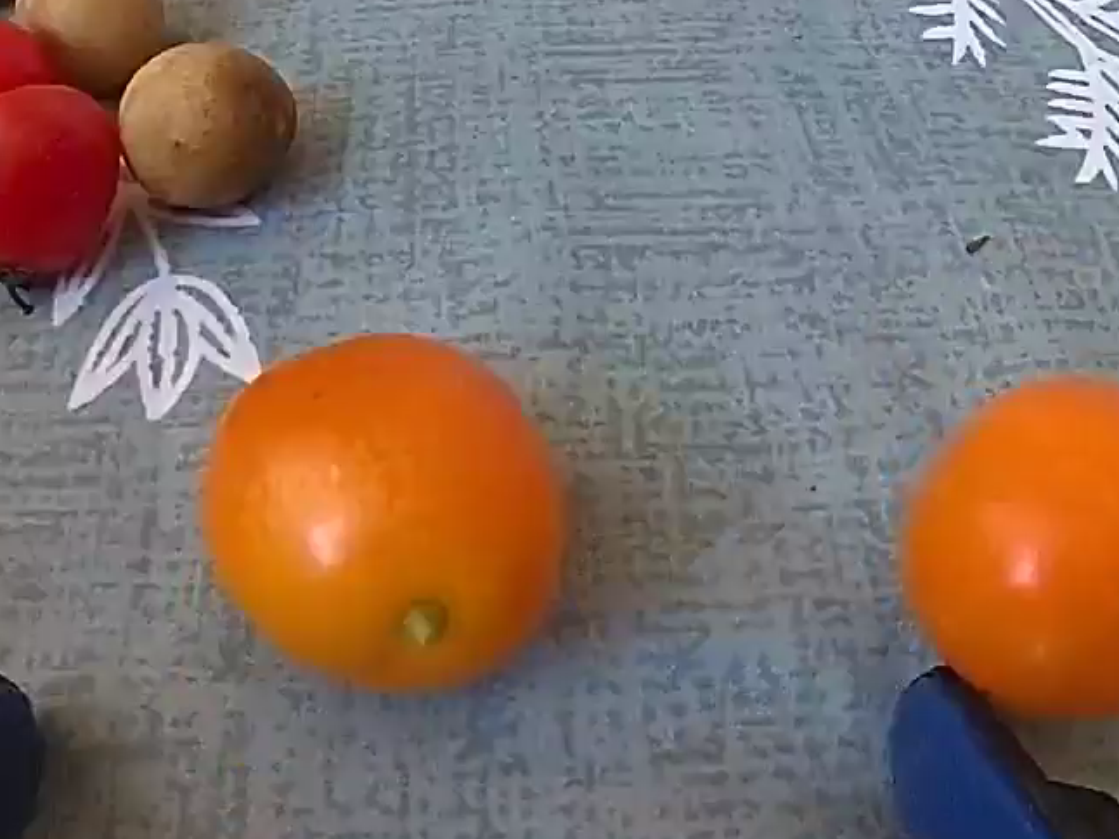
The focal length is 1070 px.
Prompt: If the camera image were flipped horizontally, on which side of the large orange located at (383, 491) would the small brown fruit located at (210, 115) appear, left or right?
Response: right

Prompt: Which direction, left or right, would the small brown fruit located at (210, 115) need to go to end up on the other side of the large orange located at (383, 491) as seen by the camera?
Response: right

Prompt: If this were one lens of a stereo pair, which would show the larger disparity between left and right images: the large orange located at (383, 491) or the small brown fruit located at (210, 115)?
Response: the large orange

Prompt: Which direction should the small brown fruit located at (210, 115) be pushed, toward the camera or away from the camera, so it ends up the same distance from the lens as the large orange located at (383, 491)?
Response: toward the camera

